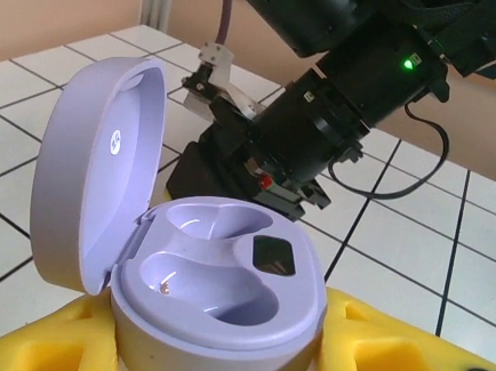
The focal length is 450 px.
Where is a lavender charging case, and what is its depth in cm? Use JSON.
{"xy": [218, 332], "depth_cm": 6.7}
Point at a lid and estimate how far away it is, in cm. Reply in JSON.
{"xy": [76, 244], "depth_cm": 6.8}
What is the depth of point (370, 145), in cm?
63.7
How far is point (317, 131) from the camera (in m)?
0.27
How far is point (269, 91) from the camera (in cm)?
71.5
